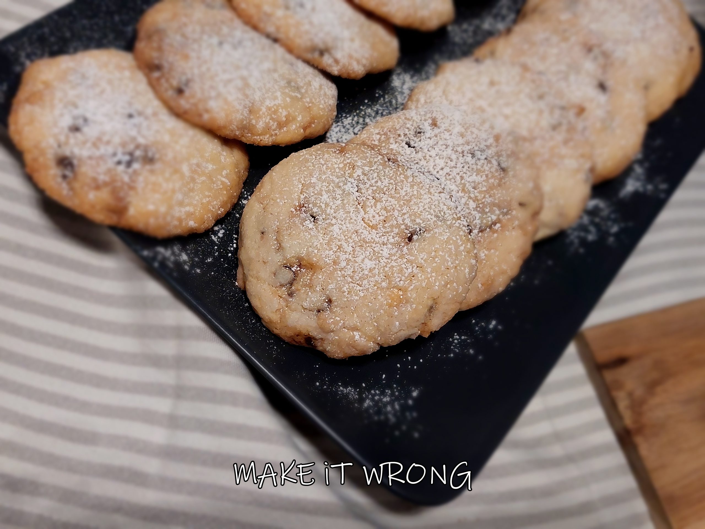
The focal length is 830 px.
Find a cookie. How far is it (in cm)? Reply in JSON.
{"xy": [121, 146], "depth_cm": 23.9}
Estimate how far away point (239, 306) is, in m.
0.247
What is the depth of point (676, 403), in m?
0.303
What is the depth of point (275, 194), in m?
0.242
